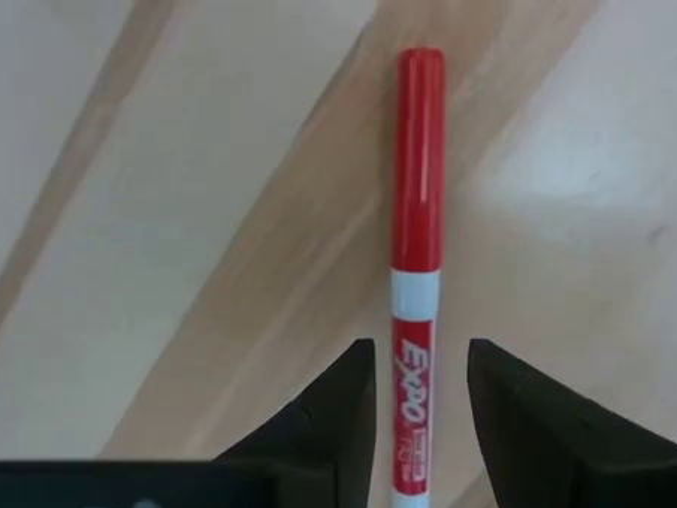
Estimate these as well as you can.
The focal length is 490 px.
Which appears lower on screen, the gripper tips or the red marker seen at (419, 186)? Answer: The gripper tips.
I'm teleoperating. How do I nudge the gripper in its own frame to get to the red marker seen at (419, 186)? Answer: 0.0 in left; 1.4 in up; 0.3 in forward.
